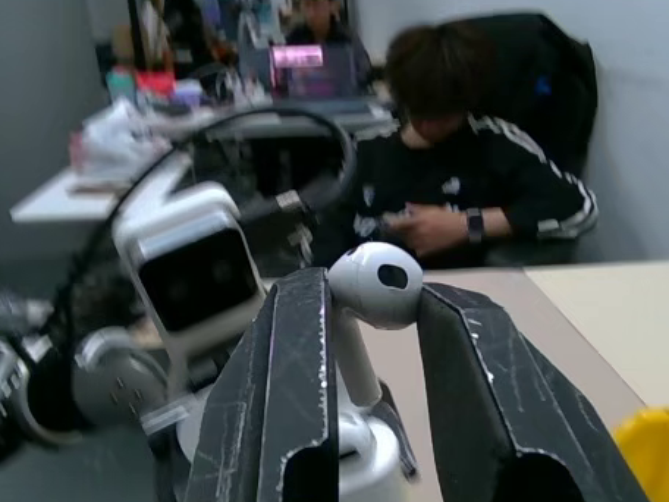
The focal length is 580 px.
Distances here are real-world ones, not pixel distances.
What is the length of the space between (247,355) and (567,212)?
107.1cm

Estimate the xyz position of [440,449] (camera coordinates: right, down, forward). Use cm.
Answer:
(1.5, 2.8, 8.0)

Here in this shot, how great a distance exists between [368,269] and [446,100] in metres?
1.042

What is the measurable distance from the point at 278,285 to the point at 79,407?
278 millimetres

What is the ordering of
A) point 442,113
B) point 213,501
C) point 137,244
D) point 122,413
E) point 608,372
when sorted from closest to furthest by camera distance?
1. point 213,501
2. point 137,244
3. point 122,413
4. point 608,372
5. point 442,113

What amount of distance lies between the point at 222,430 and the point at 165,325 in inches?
6.42

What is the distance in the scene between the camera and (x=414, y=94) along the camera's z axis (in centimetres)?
109.1

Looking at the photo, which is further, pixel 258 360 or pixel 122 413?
pixel 122 413

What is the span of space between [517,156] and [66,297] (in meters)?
0.976

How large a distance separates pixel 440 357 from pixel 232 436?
3.5 centimetres

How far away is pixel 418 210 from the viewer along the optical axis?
1079 mm

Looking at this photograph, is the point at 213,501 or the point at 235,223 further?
the point at 235,223

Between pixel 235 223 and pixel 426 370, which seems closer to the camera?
pixel 426 370

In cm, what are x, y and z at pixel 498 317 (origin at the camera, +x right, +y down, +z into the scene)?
(2.2, 0.9, 7.9)

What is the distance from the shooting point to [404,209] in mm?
1160

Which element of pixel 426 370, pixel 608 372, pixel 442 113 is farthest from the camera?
pixel 442 113

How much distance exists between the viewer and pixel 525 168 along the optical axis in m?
1.109

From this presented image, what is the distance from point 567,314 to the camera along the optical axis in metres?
0.633

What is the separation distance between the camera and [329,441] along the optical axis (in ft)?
0.197

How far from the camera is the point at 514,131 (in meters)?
1.167

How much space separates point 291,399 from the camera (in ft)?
0.210

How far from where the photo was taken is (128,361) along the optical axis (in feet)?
0.992

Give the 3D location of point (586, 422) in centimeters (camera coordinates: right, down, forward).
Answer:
(2.8, 1.9, 6.4)
